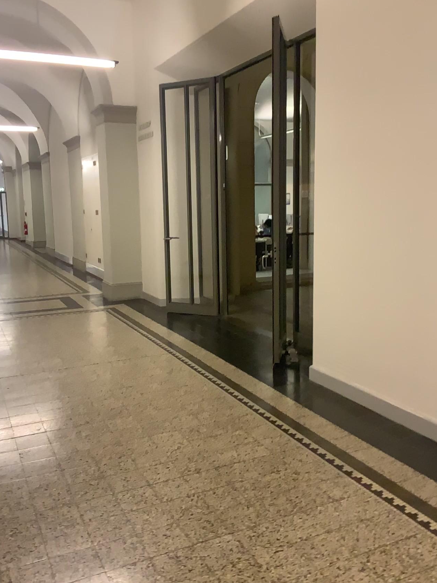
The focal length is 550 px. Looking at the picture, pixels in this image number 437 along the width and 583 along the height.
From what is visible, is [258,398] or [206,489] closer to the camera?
[206,489]

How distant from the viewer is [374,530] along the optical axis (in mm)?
2591

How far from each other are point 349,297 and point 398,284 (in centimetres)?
54

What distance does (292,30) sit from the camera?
4534 millimetres

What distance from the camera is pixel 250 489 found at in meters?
2.98

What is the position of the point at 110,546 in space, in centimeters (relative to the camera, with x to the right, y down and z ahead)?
(-48, 114, 251)

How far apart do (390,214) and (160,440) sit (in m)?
2.16

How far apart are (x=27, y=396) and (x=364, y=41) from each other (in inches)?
144

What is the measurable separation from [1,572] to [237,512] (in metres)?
1.08

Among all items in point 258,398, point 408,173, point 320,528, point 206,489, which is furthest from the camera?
point 258,398

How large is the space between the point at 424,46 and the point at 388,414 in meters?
2.44

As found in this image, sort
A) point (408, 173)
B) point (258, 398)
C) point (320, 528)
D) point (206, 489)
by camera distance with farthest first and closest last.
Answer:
point (258, 398) > point (408, 173) > point (206, 489) > point (320, 528)

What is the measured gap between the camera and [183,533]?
2.60 meters

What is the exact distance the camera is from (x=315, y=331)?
465 cm

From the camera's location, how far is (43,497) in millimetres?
2914

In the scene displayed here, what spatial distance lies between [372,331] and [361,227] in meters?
0.76

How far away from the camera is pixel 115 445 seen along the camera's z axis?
3510 mm

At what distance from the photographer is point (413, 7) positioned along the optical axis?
3.37 m

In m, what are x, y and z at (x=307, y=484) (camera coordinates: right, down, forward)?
(0.48, 1.04, 3.02)

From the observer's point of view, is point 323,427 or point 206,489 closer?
point 206,489

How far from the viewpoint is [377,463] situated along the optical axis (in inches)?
127

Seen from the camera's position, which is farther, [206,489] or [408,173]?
[408,173]

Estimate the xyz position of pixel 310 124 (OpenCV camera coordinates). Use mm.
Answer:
(762, -1391, 4522)
